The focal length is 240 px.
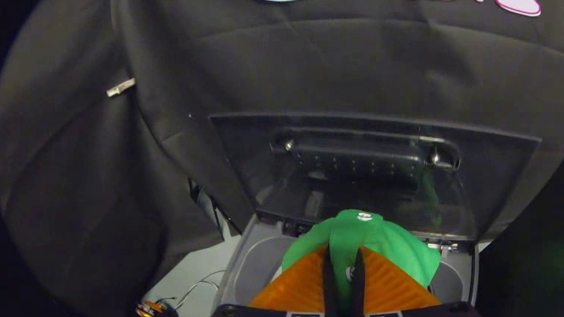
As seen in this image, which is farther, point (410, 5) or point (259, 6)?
point (259, 6)

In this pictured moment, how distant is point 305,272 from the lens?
0.110m

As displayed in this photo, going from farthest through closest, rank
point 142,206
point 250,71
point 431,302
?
point 142,206 → point 250,71 → point 431,302

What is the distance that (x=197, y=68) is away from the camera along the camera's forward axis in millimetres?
647

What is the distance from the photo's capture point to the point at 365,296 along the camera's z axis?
8.4cm

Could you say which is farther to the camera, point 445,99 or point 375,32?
point 445,99

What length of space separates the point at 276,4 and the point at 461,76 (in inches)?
18.77

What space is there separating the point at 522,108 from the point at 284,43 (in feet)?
2.151

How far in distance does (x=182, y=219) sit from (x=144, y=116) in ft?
1.933

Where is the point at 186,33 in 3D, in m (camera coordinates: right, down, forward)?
(-0.301, -0.392, 0.568)

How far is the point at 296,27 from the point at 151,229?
111.3cm

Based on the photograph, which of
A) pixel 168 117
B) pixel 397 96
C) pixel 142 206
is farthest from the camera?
pixel 142 206

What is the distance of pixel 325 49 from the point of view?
502mm

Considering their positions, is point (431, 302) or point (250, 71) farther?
point (250, 71)

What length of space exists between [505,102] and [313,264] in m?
0.657

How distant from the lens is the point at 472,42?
0.353 m

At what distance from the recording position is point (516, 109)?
0.401 meters

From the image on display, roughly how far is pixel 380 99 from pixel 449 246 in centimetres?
42.4

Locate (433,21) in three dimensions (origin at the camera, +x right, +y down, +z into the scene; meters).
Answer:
(0.297, -0.340, 0.362)

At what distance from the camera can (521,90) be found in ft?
1.190

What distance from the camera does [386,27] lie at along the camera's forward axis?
415mm

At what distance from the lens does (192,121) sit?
810 mm

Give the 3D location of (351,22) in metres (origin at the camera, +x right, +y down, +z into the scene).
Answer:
(0.131, -0.340, 0.435)
